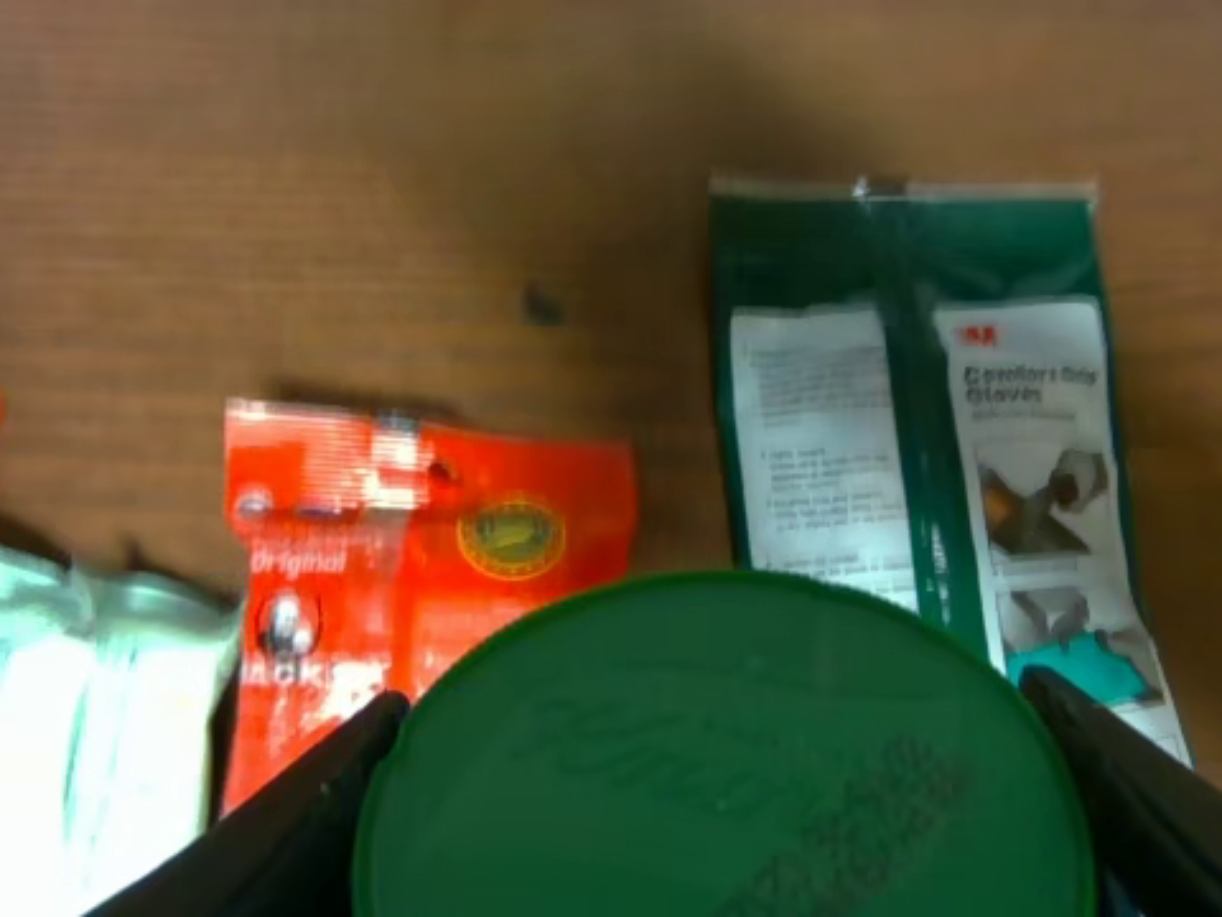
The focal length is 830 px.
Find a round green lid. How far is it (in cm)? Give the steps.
Position in the image: (716, 747)
Endpoints: (395, 745), (1050, 745)
Apparent size = 1050 - 395 = 655 px
True size ≈ 5.9 cm
Distance = focal length · true size / apparent size = 830 · 5.9 / 655 = 7.5 cm
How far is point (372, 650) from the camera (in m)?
0.207
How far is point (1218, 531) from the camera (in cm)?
28.3
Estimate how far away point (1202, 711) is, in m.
0.268
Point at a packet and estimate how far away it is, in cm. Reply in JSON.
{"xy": [920, 424], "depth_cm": 26.2}
